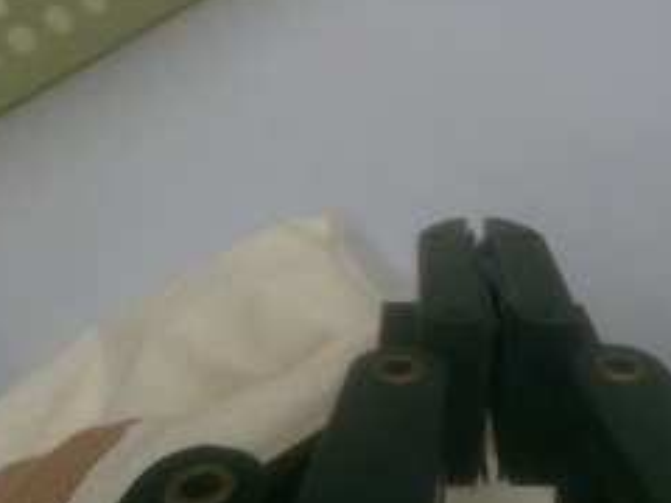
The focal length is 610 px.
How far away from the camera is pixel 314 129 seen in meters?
0.211

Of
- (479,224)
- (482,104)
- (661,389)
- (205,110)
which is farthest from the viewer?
(205,110)

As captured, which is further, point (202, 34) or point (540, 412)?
point (202, 34)

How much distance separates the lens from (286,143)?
0.210 meters

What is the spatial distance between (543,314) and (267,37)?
203 mm

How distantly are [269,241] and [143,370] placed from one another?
0.160 feet

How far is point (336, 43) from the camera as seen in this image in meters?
0.234

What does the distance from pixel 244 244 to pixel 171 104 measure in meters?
0.079

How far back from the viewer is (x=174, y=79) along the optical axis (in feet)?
0.798

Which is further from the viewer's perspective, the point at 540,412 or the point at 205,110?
the point at 205,110

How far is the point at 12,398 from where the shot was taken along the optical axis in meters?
0.178

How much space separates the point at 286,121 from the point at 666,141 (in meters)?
0.126

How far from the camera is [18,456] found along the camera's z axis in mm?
163

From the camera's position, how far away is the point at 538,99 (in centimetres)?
19.5

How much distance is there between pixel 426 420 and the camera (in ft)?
0.202

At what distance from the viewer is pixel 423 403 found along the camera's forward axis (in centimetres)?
6.4

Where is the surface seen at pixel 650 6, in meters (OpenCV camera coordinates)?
(0.116, -0.090, 0.207)

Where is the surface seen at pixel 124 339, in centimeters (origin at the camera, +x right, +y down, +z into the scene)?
(-5.8, 2.4, 18.0)

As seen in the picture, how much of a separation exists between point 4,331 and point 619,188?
186mm

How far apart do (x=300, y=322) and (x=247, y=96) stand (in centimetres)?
10.1

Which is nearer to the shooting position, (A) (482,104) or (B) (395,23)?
(A) (482,104)

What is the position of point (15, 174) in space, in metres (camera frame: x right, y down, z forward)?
(-0.113, -0.028, 0.233)

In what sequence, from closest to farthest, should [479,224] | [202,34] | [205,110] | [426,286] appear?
1. [426,286]
2. [479,224]
3. [205,110]
4. [202,34]
